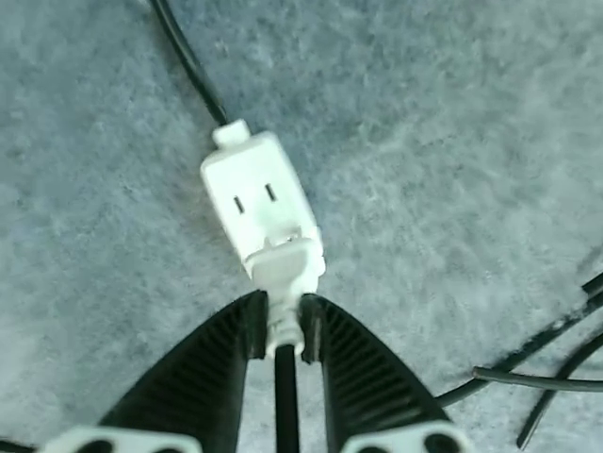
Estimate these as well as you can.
[INFO] Euclidean distance the outlet socket at pixel column 252, row 193 to point column 163, row 424: 8.3 centimeters
[INFO] sensor-to-outlet socket at pixel column 252, row 193 distance: 14.6 centimeters
[INFO] farther target (point column 163, row 424, point column 587, row 416): Point column 587, row 416
[INFO] point column 152, row 130 depth: 14.8 centimeters
[INFO] farther from camera (point column 200, row 413 vs point column 497, row 206): Point column 497, row 206
[INFO] distance camera to point column 542, row 410: 20.1 centimeters
[INFO] true distance point column 531, row 95 to point column 152, row 130: 13.3 centimeters
